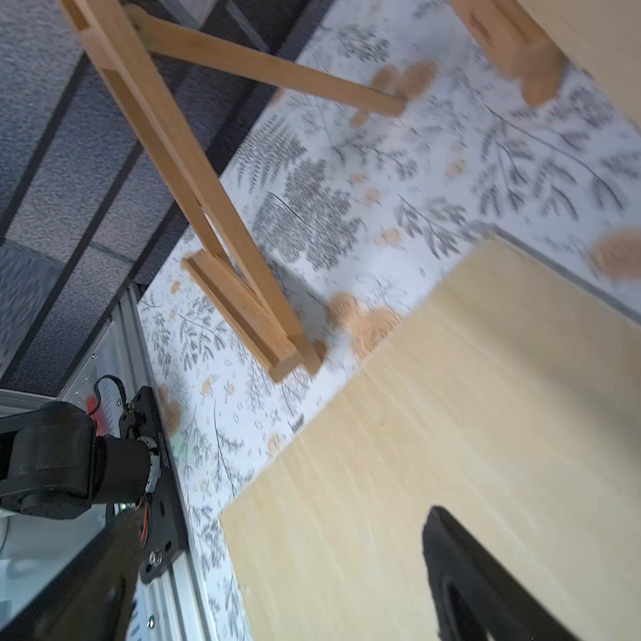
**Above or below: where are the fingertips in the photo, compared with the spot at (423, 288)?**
below

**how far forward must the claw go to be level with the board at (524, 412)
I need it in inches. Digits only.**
3.6

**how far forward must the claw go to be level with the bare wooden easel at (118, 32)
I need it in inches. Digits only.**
5.7

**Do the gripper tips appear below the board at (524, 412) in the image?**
yes

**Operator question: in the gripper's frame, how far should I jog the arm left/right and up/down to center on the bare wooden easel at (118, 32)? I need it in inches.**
left 3.0; up 5.0

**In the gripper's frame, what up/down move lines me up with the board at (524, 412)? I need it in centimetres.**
down 3.9

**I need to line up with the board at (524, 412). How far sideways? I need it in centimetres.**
right 13.2

